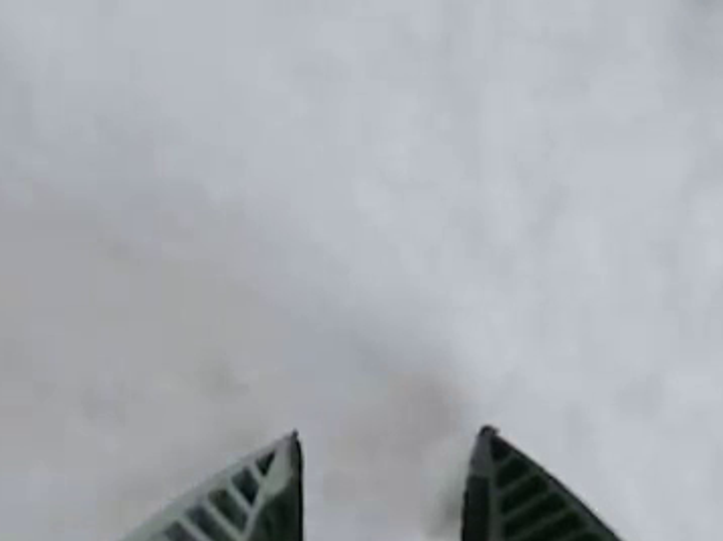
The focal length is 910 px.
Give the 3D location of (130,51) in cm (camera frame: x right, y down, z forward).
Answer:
(-2.8, -2.6, 11.0)

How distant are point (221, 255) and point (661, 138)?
0.184 ft

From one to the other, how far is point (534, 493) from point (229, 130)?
0.06m

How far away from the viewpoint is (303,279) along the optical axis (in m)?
0.12

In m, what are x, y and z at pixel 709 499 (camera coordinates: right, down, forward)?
(0.048, 0.031, 0.124)

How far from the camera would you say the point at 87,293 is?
12.0cm

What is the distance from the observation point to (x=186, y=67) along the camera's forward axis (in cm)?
11.1

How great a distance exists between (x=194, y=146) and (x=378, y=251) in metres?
0.03

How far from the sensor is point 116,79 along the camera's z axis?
11.1 cm

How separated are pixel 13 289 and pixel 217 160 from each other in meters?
0.03

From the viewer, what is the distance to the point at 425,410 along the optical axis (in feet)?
0.40

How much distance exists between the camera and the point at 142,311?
120 millimetres

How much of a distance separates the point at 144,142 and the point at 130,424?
3.9cm

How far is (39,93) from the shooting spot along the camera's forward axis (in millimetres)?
112

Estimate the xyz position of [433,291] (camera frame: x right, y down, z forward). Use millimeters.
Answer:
(9, 3, 118)

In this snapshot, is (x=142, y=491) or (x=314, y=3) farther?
(x=142, y=491)

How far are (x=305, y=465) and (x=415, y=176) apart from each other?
43 millimetres

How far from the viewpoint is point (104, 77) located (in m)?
0.11

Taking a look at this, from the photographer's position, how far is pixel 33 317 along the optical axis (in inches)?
4.76
